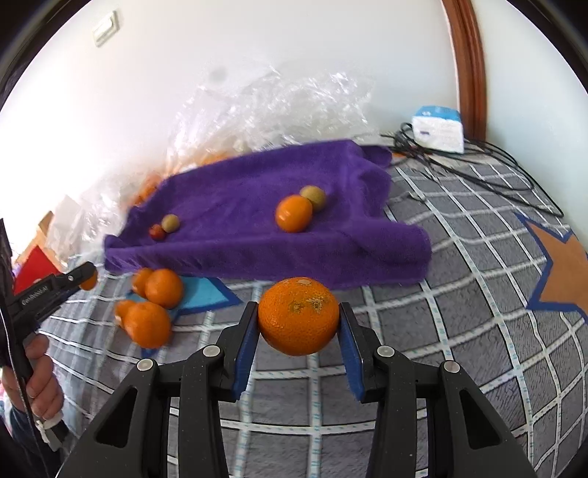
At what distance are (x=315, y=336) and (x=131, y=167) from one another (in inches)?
25.70

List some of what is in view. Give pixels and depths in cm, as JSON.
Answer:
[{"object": "purple towel", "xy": [256, 220], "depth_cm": 24.7}, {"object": "checked cloth", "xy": [459, 331], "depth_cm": 10.7}, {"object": "bigger orange", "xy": [298, 316], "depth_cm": 9.5}]

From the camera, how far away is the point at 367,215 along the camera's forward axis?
0.563 feet

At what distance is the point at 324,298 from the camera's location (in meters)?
0.103

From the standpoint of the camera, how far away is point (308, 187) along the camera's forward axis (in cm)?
22.6

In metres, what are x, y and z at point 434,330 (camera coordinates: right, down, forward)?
(0.089, 0.057, 0.115)

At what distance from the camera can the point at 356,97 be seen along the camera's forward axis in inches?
13.06

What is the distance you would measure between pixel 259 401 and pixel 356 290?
0.102m

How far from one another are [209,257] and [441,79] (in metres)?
0.576

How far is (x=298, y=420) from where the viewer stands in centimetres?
9.9

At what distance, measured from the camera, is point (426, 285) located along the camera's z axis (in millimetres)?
140

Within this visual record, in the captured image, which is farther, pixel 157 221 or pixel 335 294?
pixel 157 221

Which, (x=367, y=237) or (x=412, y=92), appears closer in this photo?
(x=367, y=237)

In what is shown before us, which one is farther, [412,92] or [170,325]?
[412,92]

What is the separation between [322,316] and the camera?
97 mm

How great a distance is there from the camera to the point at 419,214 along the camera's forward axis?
0.190m

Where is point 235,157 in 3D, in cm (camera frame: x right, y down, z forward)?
(-9.4, -13.2, 34.2)

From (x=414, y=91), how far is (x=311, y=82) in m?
0.247
